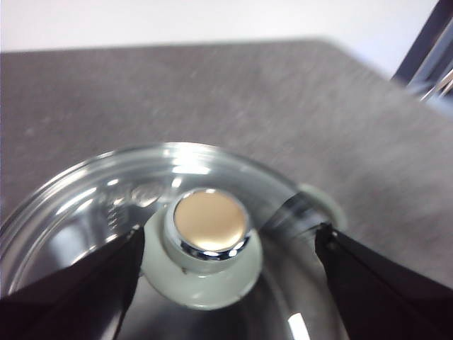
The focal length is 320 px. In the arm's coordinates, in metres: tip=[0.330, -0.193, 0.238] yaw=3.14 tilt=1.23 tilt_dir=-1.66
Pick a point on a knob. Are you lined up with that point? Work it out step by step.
Knob: pixel (209, 234)
Spot straight below the gripper: (210, 298)
Error right in the picture ≈ -0.006 m
Error up in the picture ≈ 0.020 m
Picture right, in the arm's axes = (cos(yaw), sin(yaw)) = (cos(3.14), sin(3.14)) = (-1.000, 0.002)
Picture up, in the arm's axes = (-sin(yaw), cos(yaw)) = (-0.002, -1.000)
Move = error right · picture right + error up · picture up = -0.006 · (-1.000, 0.002) + 0.020 · (-0.002, -1.000) = (0.006, -0.020) m
New position = tip + move = (0.330, -0.193) + (0.006, -0.020) = (0.336, -0.213) m
Length of the move = √(0.006² + (-0.020)²) = 0.021 m
Lined up (within 0.02 m)? 0.021 ≥ 0.02, so no
